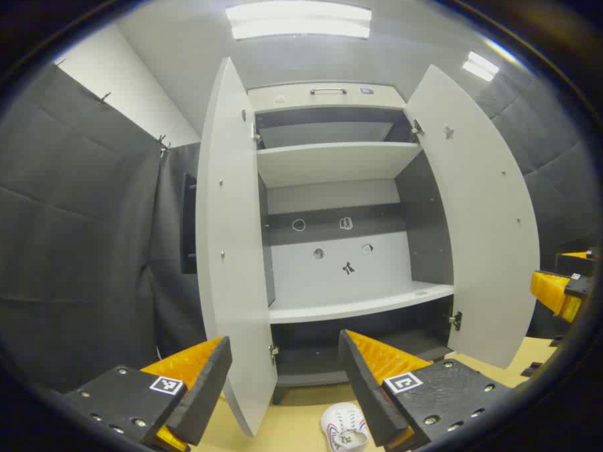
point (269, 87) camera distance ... 27.6 inches
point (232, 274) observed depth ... 10.9 inches
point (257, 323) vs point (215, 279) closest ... point (215, 279)
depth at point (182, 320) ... 31.0 inches
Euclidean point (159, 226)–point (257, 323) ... 34.1 inches
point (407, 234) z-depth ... 28.8 inches
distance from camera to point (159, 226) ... 35.6 inches
